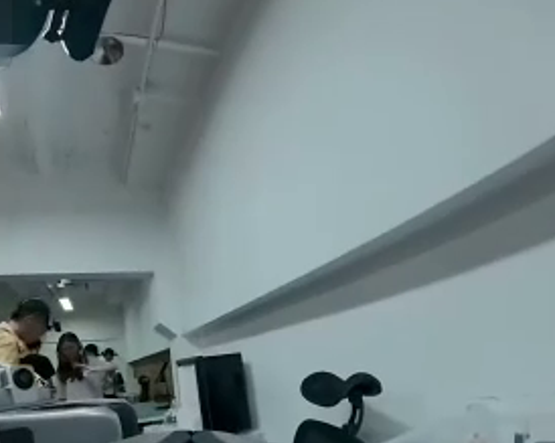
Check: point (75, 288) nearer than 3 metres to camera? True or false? False
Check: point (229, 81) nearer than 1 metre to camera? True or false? False
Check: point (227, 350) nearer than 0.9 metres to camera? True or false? False
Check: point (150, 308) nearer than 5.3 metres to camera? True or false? True
